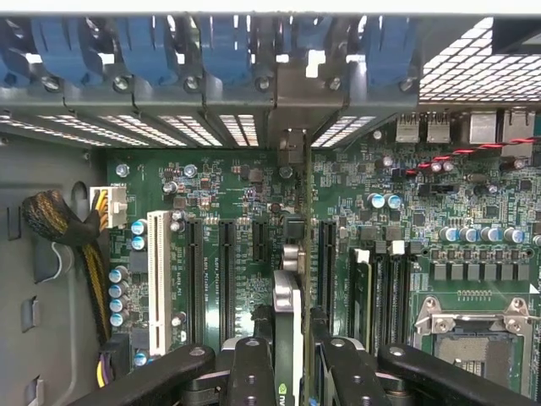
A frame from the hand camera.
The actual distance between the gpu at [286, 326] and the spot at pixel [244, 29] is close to 10 centimetres.
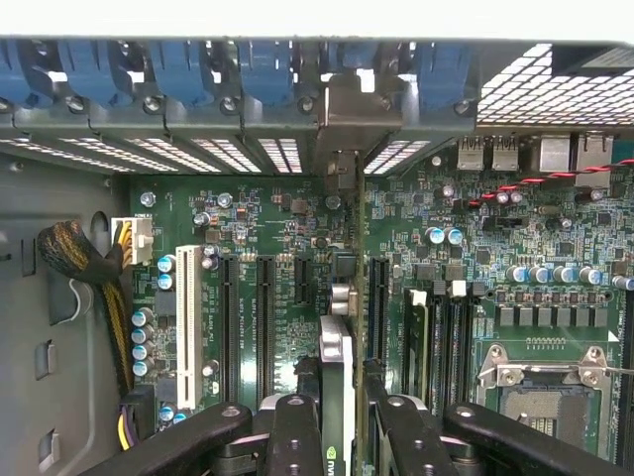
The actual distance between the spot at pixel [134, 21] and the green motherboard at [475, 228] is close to 19 centimetres.
